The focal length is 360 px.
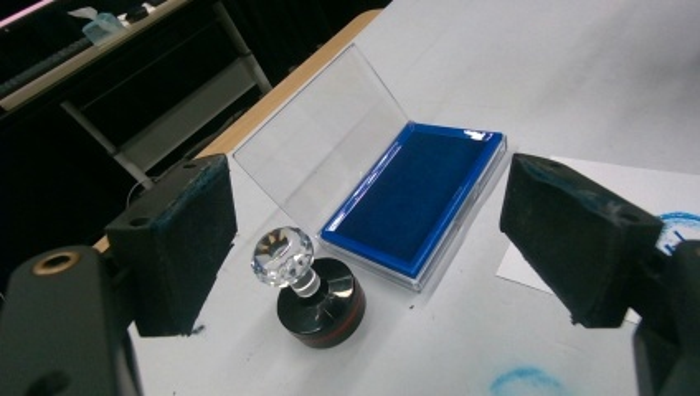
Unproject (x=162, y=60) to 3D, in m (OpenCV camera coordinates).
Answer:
(-0.778, -0.573, 1.474)

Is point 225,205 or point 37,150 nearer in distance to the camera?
point 225,205

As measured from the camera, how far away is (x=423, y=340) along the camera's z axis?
7.84 inches

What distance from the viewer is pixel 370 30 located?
0.538 metres

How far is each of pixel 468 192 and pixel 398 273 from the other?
7.4 centimetres

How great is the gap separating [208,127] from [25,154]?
26.31 inches

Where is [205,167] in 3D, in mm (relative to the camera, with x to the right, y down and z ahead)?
(-37, -8, 92)

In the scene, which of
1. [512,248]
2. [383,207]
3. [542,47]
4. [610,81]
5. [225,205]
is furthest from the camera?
[542,47]

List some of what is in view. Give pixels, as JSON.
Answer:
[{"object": "faceted glass-like knob", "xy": [283, 254]}]

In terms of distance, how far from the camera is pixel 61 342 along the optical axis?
48 mm

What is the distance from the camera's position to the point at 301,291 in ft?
0.674

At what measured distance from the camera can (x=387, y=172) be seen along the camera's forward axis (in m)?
0.283

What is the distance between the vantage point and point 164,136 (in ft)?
5.064

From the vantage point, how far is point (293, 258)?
0.594ft

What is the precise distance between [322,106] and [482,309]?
0.180 m

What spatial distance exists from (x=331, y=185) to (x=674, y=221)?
0.215 m

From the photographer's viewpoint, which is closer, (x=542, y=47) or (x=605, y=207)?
(x=605, y=207)

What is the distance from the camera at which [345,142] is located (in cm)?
29.4
